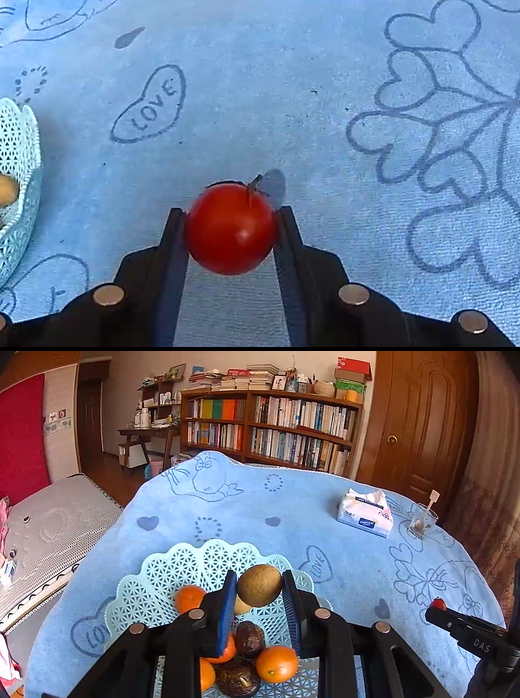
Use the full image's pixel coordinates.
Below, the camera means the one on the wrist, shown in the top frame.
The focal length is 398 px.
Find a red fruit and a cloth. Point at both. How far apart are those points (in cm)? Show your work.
Red fruit: pixel (231, 236), depth ≈ 10.8 cm
Cloth: pixel (492, 207), depth ≈ 15.6 cm
Difference across the image ≈ 12.5 cm
Depth difference = 15.6 − 10.8 = 4.8 cm
Total distance = √(difference across the image² + depth difference²) = √(12.5² + 4.8²) = 13.4 cm
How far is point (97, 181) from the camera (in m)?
0.263
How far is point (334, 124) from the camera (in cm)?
22.9
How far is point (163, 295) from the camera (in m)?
0.084
